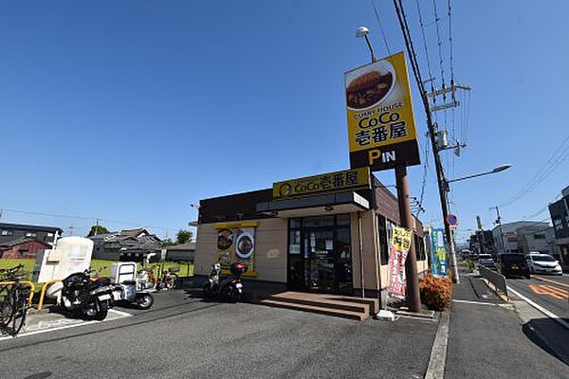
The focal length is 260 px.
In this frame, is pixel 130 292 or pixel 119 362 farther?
pixel 130 292

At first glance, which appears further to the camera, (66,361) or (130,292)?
(130,292)

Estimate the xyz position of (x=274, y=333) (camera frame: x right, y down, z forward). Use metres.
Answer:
(-0.22, 3.16, 5.58)

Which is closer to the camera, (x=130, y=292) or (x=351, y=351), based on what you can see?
(x=351, y=351)

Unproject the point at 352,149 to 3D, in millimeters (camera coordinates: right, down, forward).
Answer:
(2384, -1417, 8984)

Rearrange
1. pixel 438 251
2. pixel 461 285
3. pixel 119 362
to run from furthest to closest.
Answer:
1. pixel 438 251
2. pixel 461 285
3. pixel 119 362

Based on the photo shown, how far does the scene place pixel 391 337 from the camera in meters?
5.46

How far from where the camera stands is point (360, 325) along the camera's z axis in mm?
6312

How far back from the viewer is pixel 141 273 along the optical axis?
9953 millimetres

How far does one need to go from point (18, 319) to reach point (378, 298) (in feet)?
31.6

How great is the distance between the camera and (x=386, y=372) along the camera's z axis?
12.8 ft

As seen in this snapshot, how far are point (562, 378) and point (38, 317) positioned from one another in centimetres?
1081

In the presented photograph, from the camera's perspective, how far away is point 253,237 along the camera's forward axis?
11094 millimetres

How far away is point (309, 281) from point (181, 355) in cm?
569

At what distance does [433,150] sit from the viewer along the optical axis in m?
14.1

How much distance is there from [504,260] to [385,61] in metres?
18.8

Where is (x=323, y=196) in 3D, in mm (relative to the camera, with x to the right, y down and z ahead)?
(1232, 223, 7996)

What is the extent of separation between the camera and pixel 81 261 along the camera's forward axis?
8938 mm

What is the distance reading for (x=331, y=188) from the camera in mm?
9219

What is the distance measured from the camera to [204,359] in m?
4.21

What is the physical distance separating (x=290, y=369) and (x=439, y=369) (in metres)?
2.32

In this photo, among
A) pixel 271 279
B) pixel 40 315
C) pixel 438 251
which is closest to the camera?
pixel 40 315

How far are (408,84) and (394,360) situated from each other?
7705mm
